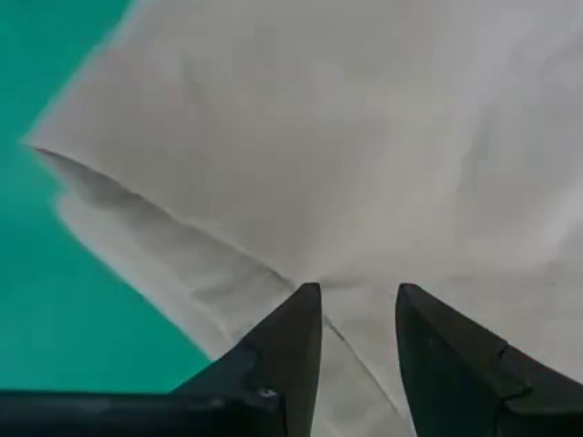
[request] Find the real distance, not the image one, between the spot at pixel (184, 100) and the spot at pixel (249, 344). I need it in centimetres.
[reply] 10.8 cm
[request] Can you tell how far the spot at pixel (354, 436) is from the camera, in centimetres?
[reply] 16.9 cm
[request] Quick one: the spot at pixel (249, 344) or the spot at pixel (201, 84), which is farther out from the camera?
[reply] the spot at pixel (201, 84)
[request] Compute the depth of the spot at pixel (212, 127) in camera coordinates. I need it in centimetres.
[reply] 15.8 cm
